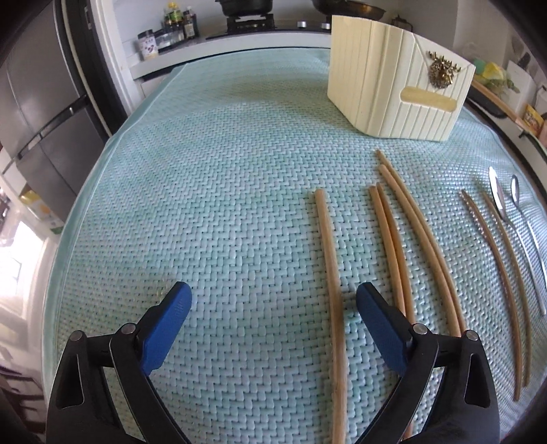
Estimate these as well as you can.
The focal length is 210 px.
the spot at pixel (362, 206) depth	15 cm.
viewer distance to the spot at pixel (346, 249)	13 cm.
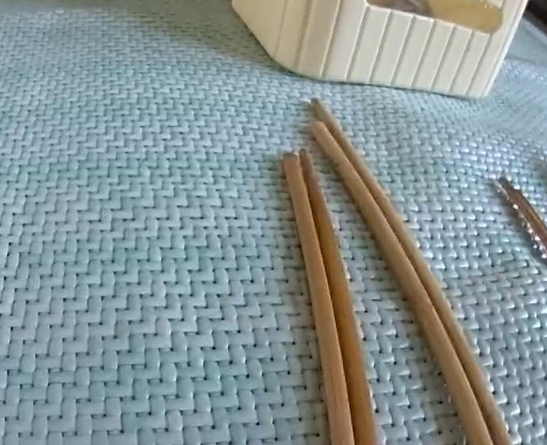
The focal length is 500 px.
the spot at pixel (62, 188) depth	17 cm.
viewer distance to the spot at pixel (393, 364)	15 cm.
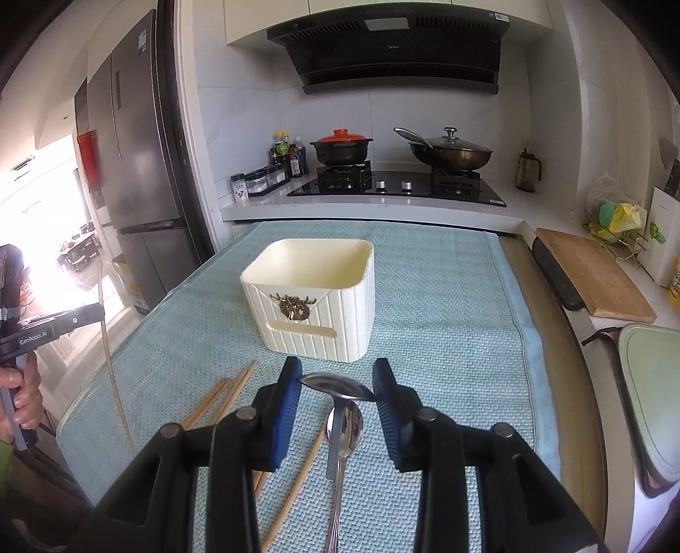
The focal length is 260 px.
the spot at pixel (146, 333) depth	44 cm.
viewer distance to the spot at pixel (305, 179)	113 cm.
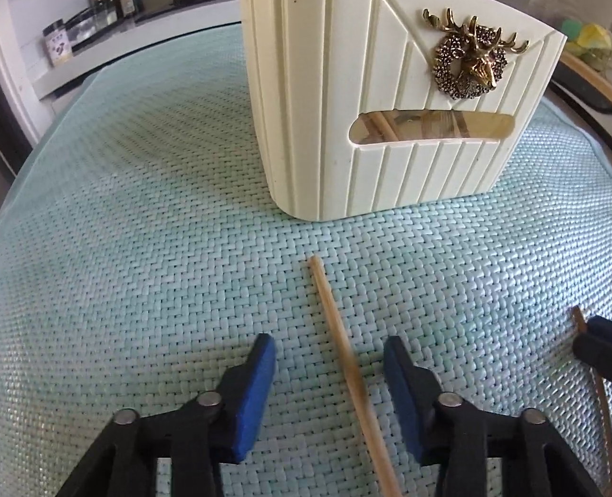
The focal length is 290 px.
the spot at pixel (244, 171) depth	19 cm.
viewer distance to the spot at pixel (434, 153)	13 cm.
